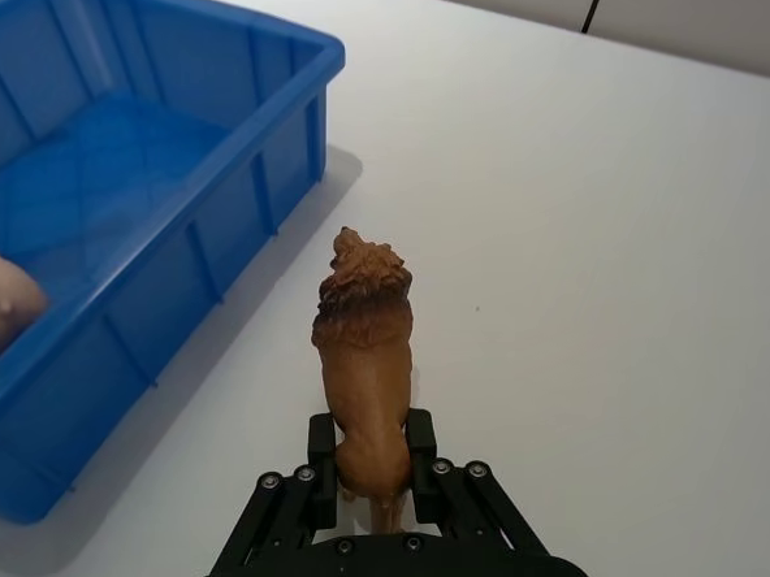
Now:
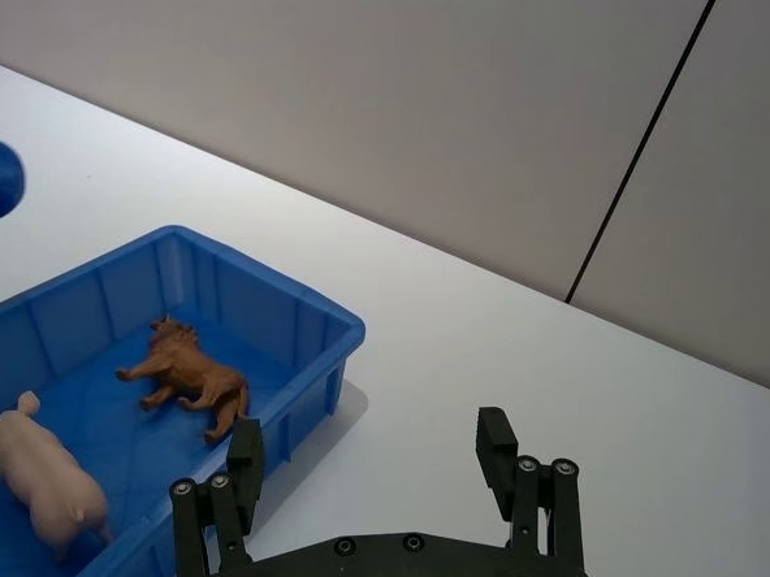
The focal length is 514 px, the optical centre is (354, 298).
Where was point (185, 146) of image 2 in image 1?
out of view
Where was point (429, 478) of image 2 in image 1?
[449, 233]
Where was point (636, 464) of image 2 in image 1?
[689, 188]
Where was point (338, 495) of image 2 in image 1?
hidden
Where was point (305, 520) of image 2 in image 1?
[306, 295]
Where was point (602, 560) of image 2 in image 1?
[662, 288]
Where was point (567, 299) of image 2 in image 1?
[584, 28]
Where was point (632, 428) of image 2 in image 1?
[680, 152]
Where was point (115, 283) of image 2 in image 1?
[4, 52]
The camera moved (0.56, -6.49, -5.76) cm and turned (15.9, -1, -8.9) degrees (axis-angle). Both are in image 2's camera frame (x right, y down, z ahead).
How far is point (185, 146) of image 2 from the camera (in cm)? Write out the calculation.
Match in image 1: out of view, so can't triangulate
Estimated depth ~ 64.5 cm
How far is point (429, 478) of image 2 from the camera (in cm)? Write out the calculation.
Match in image 1: (449, 233)
Lens distortion: small
With the camera's turn undone = (449, 233) rotated by (-15.9, 1, 8.9) degrees = (457, 393)
Parallax in y = 393 - 478 = -85 px
Pixels from centre = 393 - 298 = 95 px
Depth = (focal length * move down - pixels from centre * move ahead) / parallax = (514 * (-6.49) - 95 * (-5.76)) / (-85) = (-3335.86 - (-547.2)) / (-85) = -2788.66 / (-85) = 32.8 cm
